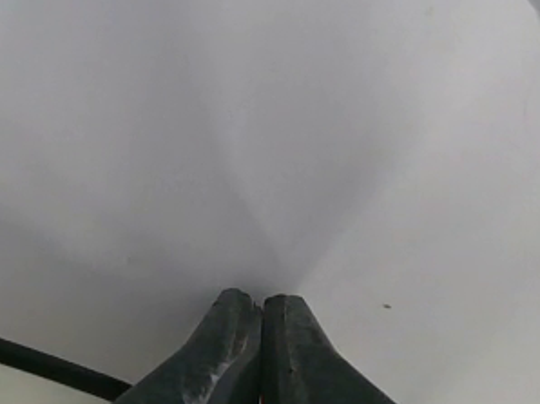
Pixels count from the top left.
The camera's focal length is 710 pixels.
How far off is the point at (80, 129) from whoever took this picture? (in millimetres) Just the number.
126
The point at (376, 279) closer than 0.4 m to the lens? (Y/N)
Y
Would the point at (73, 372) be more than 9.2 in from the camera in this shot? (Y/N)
N
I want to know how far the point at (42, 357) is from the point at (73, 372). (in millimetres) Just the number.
7
